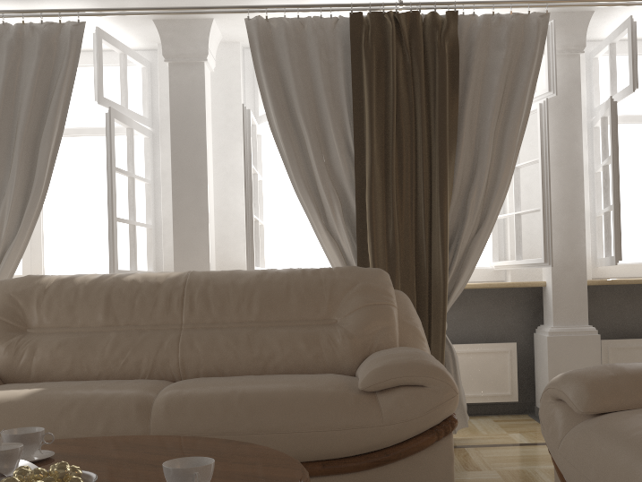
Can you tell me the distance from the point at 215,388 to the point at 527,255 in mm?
2622

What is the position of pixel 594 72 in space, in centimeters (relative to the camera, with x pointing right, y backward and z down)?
(170, -490, -105)

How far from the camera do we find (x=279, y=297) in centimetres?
334

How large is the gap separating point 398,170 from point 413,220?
0.88ft

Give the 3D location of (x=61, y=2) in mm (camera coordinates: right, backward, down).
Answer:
(-1325, -4189, -1218)

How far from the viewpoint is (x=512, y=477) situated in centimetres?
322

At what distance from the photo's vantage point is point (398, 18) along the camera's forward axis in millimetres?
4045

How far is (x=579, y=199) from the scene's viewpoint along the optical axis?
4.44 metres

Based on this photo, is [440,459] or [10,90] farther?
[10,90]

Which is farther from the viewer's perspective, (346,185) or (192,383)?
(346,185)

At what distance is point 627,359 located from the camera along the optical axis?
463cm

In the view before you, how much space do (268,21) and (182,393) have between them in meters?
2.19

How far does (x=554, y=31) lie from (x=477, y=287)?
1466 millimetres

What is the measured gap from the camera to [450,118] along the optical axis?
159 inches

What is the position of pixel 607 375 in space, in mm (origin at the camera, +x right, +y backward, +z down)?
(798, -2163, 375)

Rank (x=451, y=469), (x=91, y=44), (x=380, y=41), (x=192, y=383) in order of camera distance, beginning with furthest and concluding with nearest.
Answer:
1. (x=91, y=44)
2. (x=380, y=41)
3. (x=192, y=383)
4. (x=451, y=469)

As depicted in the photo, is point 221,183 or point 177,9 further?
point 221,183

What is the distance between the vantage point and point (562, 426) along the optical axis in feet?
7.13

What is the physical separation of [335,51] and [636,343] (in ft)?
8.04

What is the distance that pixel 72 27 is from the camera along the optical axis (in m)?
4.17

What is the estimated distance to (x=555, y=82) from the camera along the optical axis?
4296 mm

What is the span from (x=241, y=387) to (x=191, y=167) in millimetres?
1997

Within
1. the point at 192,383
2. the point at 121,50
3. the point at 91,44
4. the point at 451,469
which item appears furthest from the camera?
the point at 91,44
